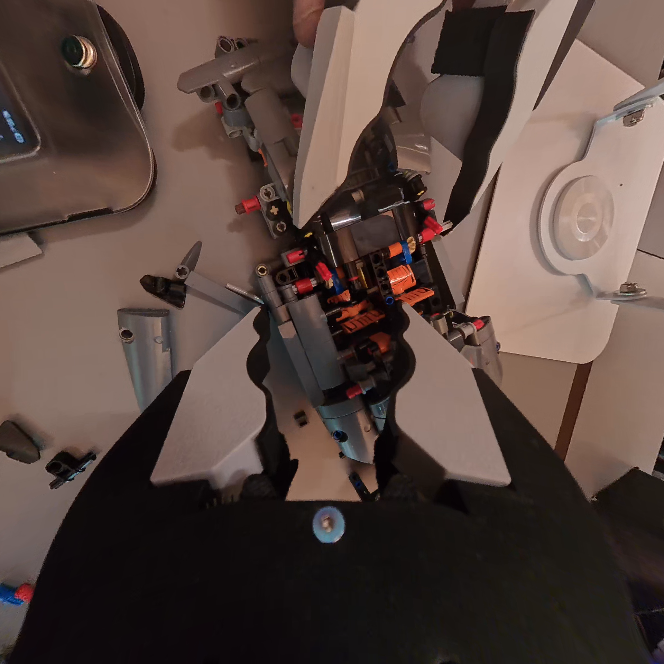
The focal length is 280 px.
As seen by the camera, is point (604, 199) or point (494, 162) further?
point (604, 199)

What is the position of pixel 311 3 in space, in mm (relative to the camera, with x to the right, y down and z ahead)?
(-7, -112, 95)

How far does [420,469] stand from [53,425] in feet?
0.614

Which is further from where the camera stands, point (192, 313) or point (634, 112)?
point (634, 112)

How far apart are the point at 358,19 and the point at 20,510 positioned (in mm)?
262

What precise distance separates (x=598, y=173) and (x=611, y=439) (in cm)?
26.4

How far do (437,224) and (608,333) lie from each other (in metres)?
0.239

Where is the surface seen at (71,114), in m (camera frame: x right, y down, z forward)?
(-0.109, -0.091, 0.116)

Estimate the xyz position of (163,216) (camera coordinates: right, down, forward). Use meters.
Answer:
(-0.089, -0.061, 0.147)

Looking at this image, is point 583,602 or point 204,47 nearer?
point 583,602

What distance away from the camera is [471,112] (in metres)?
0.140

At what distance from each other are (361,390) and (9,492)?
19.2 cm

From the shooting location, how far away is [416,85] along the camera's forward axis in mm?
173

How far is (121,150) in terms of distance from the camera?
0.124 meters

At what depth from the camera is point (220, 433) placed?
0.069 meters

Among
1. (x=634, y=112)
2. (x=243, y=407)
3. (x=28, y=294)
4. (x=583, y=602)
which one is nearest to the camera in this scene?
(x=583, y=602)

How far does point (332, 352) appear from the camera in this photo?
0.465 ft

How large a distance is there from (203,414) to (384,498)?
5.0 cm

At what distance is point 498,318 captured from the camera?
0.722ft

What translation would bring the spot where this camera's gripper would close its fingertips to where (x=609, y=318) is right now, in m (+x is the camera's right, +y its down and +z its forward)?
(0.256, 0.003, 0.104)

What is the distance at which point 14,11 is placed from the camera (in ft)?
0.348

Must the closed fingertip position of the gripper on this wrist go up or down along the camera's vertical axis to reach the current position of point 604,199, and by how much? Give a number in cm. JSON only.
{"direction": "up", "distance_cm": 8.9}

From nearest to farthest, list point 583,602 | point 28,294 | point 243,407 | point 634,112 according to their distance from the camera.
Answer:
point 583,602, point 243,407, point 28,294, point 634,112

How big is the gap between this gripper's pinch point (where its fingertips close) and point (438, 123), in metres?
0.118

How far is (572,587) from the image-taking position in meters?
0.045

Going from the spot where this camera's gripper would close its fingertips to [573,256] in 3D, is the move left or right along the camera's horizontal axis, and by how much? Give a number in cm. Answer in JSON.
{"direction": "right", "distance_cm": 19.1}

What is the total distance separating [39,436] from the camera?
14.6cm
